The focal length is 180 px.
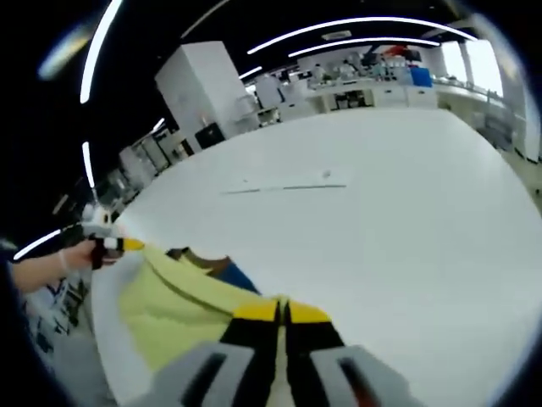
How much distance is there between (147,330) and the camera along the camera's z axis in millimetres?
151

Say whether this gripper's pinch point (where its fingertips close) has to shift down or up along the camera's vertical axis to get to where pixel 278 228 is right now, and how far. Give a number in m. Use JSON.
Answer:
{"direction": "up", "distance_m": 0.038}

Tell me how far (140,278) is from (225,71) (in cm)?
323.6

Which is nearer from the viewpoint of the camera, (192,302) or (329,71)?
(192,302)

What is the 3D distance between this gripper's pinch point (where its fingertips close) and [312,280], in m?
0.057

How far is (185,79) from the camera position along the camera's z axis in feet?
6.055

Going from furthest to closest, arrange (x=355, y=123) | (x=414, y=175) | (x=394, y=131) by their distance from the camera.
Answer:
(x=355, y=123) → (x=394, y=131) → (x=414, y=175)

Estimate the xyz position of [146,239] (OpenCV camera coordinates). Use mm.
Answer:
(-398, 69, 423)

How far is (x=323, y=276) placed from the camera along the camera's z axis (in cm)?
17.6

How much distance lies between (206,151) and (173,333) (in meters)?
1.113

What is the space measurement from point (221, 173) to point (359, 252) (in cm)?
49.2

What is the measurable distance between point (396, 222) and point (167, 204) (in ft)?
2.234

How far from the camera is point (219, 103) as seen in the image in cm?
219.7

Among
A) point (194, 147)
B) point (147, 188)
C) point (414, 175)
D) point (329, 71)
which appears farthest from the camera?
point (329, 71)

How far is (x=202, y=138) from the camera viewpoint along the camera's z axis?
2.291 metres

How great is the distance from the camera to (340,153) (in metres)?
0.360

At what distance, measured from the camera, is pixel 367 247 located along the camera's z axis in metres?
0.182

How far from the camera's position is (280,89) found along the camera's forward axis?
5.799 ft

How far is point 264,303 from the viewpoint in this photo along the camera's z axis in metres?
0.098

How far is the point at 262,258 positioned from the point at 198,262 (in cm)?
10.8

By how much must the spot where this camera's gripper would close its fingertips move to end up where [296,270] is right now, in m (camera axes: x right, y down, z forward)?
(0.008, 0.006, 0.067)

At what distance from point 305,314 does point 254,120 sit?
2.812 metres

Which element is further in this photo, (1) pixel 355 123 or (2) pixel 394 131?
(1) pixel 355 123

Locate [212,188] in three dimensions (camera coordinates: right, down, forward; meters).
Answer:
(-0.187, -0.078, 0.473)

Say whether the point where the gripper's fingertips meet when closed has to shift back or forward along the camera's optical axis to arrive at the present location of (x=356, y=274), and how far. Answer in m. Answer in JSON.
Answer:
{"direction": "forward", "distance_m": 0.036}

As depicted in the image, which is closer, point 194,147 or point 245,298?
point 245,298

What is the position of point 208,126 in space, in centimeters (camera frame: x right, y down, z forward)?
(-100.9, -128.0, 216.1)
